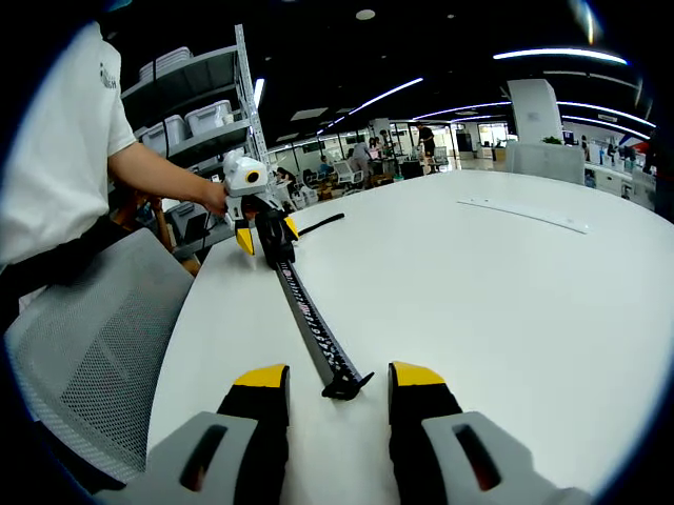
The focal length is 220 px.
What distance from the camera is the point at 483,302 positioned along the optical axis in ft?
0.53

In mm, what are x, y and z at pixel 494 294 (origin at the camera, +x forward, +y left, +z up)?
(166, -139, -31)

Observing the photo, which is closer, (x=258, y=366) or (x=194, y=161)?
(x=258, y=366)

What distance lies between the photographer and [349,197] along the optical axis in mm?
758

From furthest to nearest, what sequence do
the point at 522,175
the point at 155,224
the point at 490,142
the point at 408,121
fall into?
the point at 408,121 → the point at 490,142 → the point at 155,224 → the point at 522,175

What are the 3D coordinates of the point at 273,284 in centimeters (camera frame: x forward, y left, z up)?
(28.8, 9.0, -3.2)

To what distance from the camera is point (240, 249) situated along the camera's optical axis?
0.49 metres

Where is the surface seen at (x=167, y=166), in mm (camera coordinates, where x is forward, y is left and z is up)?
(328, 358, 194)

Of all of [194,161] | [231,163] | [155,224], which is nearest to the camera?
[231,163]

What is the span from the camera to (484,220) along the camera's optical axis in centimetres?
32.0

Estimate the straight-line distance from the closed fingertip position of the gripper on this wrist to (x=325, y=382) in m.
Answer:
0.03

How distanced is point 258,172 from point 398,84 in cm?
516.4

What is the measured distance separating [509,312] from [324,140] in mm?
6183

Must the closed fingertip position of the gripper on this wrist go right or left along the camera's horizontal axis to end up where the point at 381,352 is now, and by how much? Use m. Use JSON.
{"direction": "right", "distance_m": 0.025}

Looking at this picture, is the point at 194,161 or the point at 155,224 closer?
the point at 155,224

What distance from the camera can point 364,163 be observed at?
4.62 m

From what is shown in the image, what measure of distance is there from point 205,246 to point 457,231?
3.870 ft

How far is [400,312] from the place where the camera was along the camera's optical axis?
183 millimetres

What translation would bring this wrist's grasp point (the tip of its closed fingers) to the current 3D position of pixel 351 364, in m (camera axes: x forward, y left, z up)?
(0.010, -0.003, -0.007)

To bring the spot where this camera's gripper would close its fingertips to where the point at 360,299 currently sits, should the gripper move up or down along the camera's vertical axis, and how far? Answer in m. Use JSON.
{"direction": "up", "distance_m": 0.024}

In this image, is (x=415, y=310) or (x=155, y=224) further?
(x=155, y=224)

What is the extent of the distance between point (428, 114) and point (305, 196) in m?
4.12

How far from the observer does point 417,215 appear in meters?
0.41

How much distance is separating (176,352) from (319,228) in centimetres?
36.6

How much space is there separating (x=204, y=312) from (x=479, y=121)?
6.97m

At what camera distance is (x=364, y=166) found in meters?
4.63

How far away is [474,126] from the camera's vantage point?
4537 millimetres
